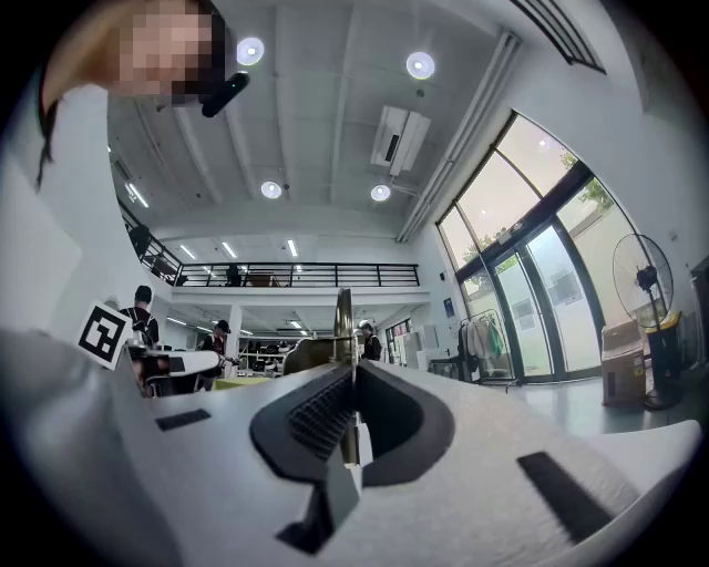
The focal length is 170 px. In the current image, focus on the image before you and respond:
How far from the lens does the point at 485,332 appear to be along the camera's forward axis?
102.25 inches

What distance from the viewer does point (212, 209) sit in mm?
4963

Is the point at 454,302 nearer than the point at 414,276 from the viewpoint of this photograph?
Yes

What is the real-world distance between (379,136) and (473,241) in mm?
3191

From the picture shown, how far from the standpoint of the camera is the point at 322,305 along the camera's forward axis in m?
4.12

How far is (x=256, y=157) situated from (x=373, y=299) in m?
5.53

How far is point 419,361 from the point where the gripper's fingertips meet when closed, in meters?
4.96

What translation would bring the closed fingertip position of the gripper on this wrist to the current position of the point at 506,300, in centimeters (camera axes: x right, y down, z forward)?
(285.7, 36.4, 242.1)

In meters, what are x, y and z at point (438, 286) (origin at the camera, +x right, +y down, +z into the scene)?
(2.212, 0.204, 4.262)

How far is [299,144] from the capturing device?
3761 mm

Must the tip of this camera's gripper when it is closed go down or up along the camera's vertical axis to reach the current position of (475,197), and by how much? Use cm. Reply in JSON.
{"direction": "up", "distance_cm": 191.3}

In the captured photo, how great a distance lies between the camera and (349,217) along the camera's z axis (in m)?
5.64

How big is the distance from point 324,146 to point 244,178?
2959 millimetres

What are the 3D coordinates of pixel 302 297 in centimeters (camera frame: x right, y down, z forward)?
(-135.5, 47.2, 410.0)

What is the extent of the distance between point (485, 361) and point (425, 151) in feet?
17.85

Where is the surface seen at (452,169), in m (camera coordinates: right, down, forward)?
(2.287, -2.595, 3.247)

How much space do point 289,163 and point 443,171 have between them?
415.5cm

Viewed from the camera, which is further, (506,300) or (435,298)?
(435,298)

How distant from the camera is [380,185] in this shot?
3.95 metres

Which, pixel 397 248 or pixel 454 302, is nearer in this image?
pixel 454 302

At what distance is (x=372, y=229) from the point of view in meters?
5.61

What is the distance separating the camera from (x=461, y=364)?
3.05 meters

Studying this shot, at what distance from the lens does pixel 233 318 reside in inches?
141.36

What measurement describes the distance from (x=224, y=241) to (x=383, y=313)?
7293 mm

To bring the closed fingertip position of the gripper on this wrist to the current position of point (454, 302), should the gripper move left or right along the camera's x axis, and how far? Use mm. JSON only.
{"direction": "right", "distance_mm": 2337}
